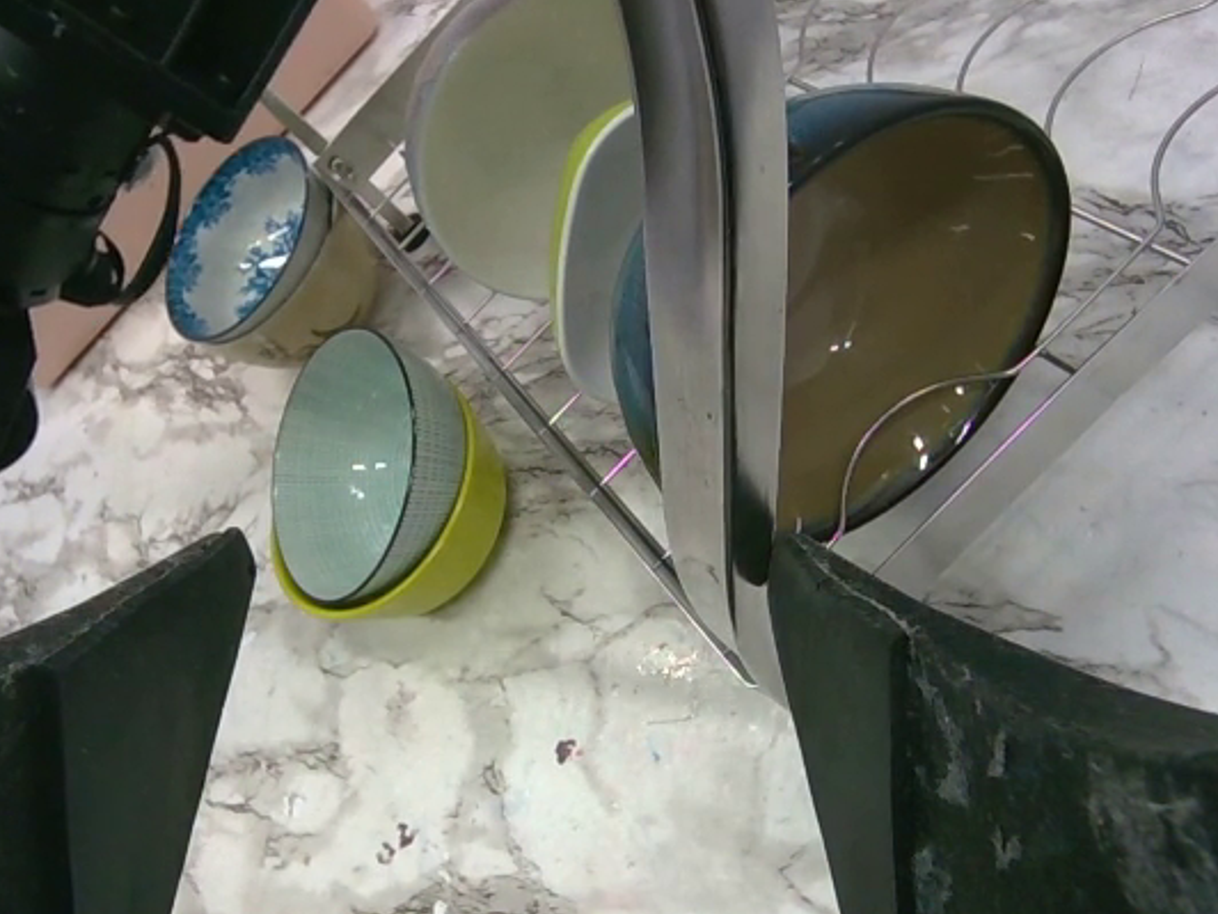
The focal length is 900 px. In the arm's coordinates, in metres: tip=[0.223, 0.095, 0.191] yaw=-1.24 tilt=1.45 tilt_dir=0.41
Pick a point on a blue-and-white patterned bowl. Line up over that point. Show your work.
Blue-and-white patterned bowl: pixel (259, 223)
Spot straight below the gripper: (849, 754)
Gap right in the image ~ -0.259 m
Gap up in the image ~ 0.316 m
Image right, in the arm's axes = (cos(yaw), sin(yaw)) = (cos(-1.24), sin(-1.24)) = (0.325, -0.946)
Image up, in the arm's axes = (-sin(yaw), cos(yaw)) = (0.946, 0.325)
Move = gap right * image right + gap up * image up = -0.259 * (0.325, -0.946) + 0.316 * (0.946, 0.325) = (0.215, 0.348) m
New position = tip + move = (0.223, 0.095) + (0.215, 0.348) = (0.438, 0.443) m
Distance to move = sqrt(0.215**2 + 0.348**2) = 0.409 m
Already lined up (within 0.02 m)? 0.409 >= 0.02, so no
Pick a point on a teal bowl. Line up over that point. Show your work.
Teal bowl: pixel (930, 195)
Spot straight below the gripper: (849, 754)
Gap right in the image ~ 0.075 m
Gap up in the image ~ 0.099 m
Image right, in the arm's axes = (cos(yaw), sin(yaw)) = (cos(-1.24), sin(-1.24)) = (0.325, -0.946)
Image up, in the arm's axes = (-sin(yaw), cos(yaw)) = (0.946, 0.325)
Move = gap right * image right + gap up * image up = 0.075 * (0.325, -0.946) + 0.099 * (0.946, 0.325) = (0.118, -0.039) m
New position = tip + move = (0.223, 0.095) + (0.118, -0.039) = (0.341, 0.056) m
Distance to move = sqrt(0.118**2 + (-0.039)**2) = 0.124 m
Already lined up (within 0.02 m)? 0.124 >= 0.02, so no
